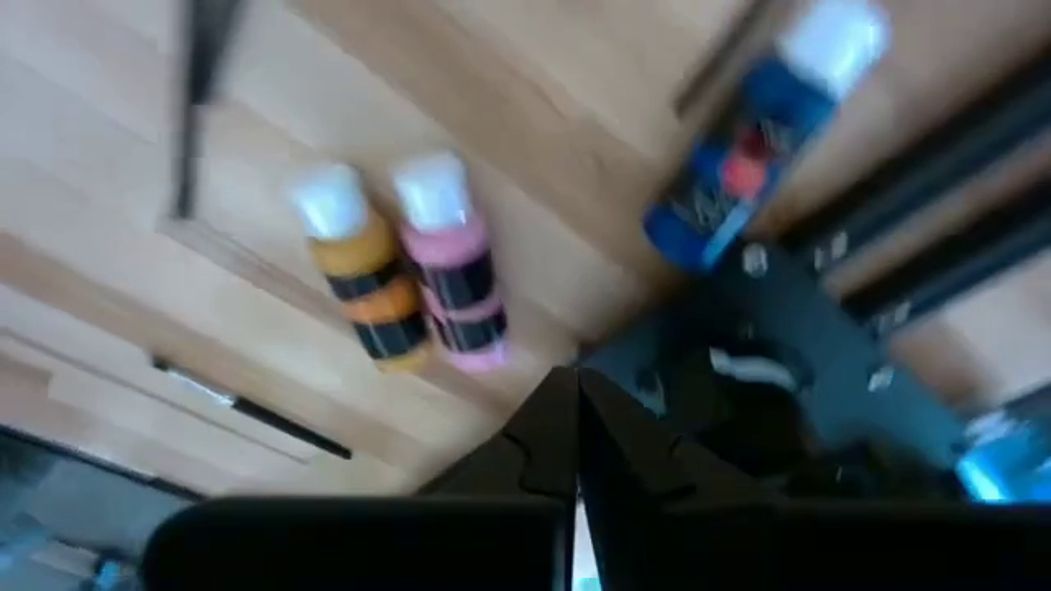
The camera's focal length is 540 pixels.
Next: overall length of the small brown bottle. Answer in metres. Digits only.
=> 0.101
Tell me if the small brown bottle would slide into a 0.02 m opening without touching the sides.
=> No.
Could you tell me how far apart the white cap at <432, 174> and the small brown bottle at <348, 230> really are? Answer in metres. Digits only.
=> 0.042
